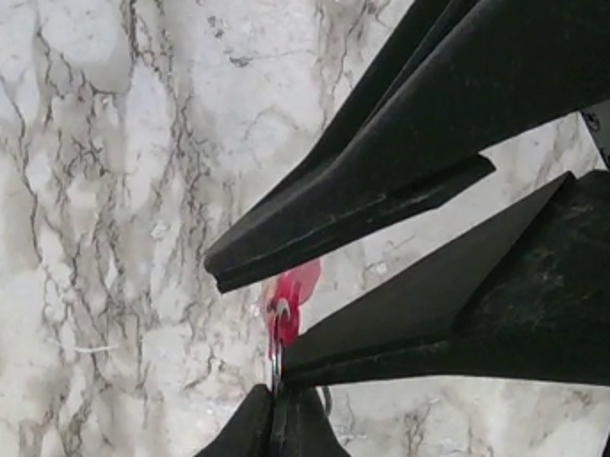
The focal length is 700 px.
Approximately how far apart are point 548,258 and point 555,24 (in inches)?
1.80

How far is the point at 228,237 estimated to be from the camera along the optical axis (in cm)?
13.4

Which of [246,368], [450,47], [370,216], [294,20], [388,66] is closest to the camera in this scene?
[450,47]

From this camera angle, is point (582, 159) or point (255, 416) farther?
point (582, 159)

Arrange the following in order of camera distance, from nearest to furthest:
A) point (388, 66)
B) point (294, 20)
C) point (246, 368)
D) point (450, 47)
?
point (450, 47) < point (388, 66) < point (294, 20) < point (246, 368)

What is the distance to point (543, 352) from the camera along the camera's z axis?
0.10 metres

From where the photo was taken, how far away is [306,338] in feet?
0.46

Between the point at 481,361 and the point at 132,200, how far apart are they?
0.30 m

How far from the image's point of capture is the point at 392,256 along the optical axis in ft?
1.25

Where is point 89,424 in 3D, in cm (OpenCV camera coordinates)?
(-12.7, 11.5, 40.2)

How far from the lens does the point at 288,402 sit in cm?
12.7

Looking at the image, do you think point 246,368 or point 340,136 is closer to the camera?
point 340,136

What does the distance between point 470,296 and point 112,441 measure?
1.119ft

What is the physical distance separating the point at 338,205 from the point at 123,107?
11.55 inches

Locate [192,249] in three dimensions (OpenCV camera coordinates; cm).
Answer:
(-6.1, 1.2, 38.6)

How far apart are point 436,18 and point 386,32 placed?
24.5 cm

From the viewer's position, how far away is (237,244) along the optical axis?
12.7cm

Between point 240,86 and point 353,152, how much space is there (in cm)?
28.0

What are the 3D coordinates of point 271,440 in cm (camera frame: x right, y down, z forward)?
(-0.5, 3.3, 10.6)

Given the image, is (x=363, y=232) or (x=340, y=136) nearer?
(x=363, y=232)

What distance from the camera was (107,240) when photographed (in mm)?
388

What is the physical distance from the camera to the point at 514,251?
4.74 inches

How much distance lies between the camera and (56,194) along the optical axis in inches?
15.20
